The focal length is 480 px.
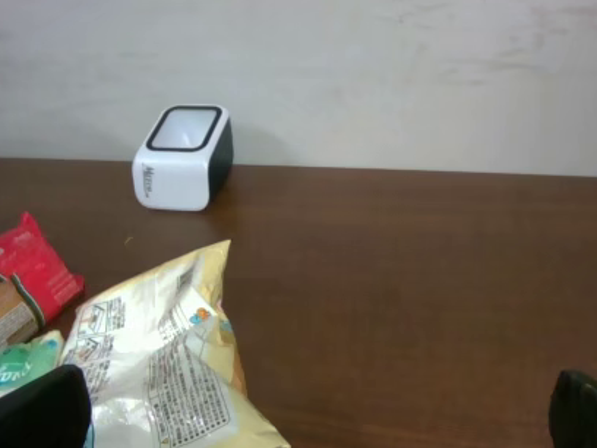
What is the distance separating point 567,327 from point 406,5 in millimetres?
374

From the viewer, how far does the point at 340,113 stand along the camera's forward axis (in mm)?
600

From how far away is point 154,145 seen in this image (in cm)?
55.2

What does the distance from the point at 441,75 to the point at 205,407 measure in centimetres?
46.4

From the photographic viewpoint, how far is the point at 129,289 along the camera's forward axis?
36.8 centimetres

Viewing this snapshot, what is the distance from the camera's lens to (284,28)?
1.844 feet

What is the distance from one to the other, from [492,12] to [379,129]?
182mm

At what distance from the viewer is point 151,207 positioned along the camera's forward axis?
1.824 ft

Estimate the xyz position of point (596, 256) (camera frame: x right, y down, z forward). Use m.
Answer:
(0.277, 0.031, 0.427)

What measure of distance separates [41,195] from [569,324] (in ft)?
1.967

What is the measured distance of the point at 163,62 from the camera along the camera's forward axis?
0.616 meters

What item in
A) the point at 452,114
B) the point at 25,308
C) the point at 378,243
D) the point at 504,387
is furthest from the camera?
the point at 452,114

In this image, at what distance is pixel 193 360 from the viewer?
0.268 meters

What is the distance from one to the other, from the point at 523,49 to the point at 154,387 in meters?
0.507

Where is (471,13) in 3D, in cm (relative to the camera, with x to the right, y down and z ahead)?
(19.2, -23.2, 51.0)

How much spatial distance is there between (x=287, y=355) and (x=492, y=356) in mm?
146

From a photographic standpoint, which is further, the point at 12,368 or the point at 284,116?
the point at 284,116

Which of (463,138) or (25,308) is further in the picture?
(463,138)

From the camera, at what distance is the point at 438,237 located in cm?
47.2

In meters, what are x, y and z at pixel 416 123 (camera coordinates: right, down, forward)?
(0.148, -0.125, 0.586)

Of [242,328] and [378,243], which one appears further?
[378,243]

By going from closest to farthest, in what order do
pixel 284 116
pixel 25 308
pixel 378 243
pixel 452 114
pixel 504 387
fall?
pixel 504 387 < pixel 25 308 < pixel 378 243 < pixel 452 114 < pixel 284 116

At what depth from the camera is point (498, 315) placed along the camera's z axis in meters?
0.368
